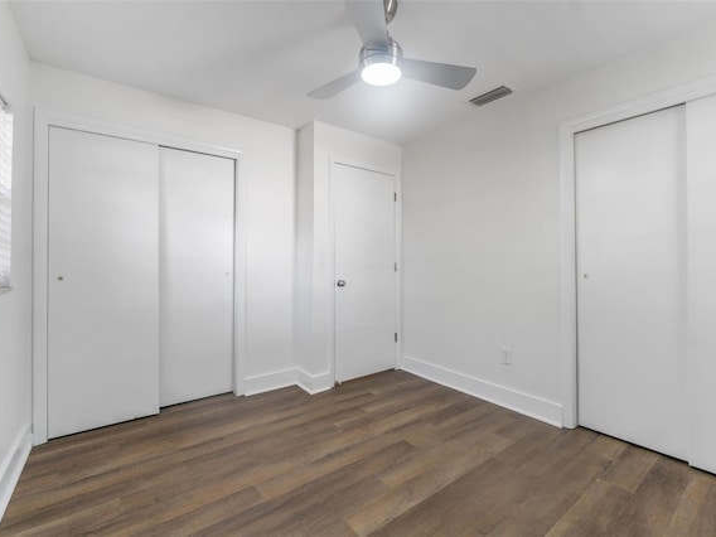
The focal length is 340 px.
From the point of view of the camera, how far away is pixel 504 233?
2756 millimetres

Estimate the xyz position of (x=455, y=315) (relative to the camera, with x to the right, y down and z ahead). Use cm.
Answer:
(92, 44, 315)

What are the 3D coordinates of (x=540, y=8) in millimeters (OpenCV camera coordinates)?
(937, -1338, 1718)

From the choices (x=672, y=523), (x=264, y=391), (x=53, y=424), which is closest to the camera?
(x=672, y=523)

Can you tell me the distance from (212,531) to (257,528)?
0.19 meters

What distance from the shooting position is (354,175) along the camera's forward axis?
3393mm

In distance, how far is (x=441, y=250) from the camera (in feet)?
10.8

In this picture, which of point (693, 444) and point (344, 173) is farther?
point (344, 173)

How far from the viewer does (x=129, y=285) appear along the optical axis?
2.49m

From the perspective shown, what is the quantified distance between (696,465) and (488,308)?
4.89ft

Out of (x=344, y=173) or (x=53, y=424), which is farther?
(x=344, y=173)

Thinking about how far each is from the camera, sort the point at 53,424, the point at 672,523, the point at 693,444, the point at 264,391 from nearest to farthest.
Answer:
the point at 672,523
the point at 693,444
the point at 53,424
the point at 264,391

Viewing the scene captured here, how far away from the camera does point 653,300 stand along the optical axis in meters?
2.05

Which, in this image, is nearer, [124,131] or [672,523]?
[672,523]

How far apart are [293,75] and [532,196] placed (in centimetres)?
197

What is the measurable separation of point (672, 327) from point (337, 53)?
2.62 metres

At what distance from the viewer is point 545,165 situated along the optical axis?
99.0 inches

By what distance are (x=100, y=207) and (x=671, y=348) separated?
12.5 feet

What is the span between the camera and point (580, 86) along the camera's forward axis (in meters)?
2.31

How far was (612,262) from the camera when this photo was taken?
221 cm

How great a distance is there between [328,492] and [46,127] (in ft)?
9.20

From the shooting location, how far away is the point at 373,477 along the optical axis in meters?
1.84

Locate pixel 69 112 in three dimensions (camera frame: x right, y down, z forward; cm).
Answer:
(-192, -104, 230)
